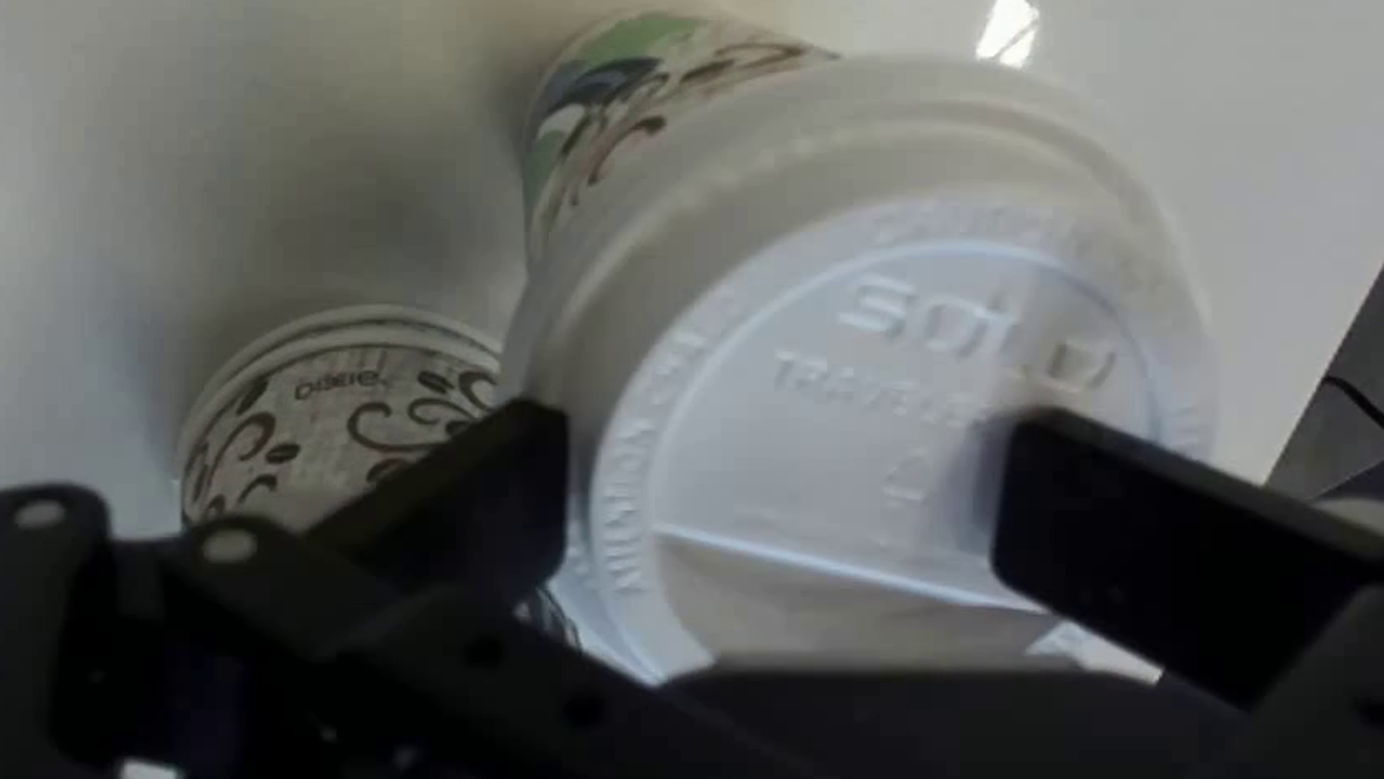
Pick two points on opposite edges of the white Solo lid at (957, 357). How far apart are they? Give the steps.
Real size ≈ 7.9 cm
Edge pixels: (504, 378), (1206, 347)
Size in pixels = sqrt((1206 - 504)^2 + (378 - 347)^2) = 703 px
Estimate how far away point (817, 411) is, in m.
0.131
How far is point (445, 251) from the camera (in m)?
0.257
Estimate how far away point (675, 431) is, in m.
0.129
